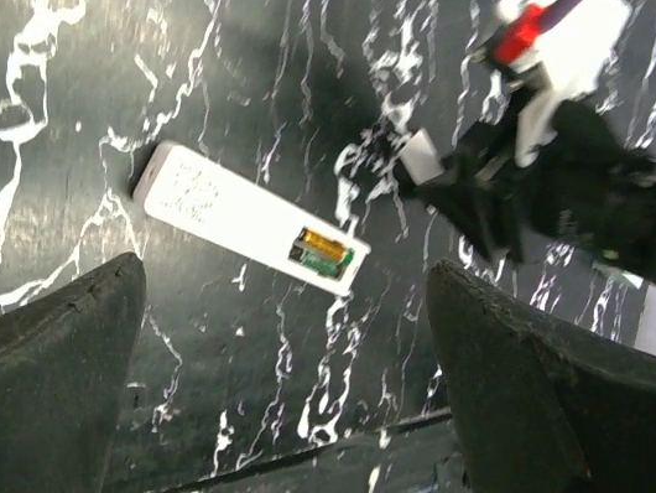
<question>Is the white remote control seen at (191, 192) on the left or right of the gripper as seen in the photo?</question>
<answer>Left</answer>
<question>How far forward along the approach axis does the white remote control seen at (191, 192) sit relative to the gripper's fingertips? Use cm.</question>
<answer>8.7 centimeters</answer>
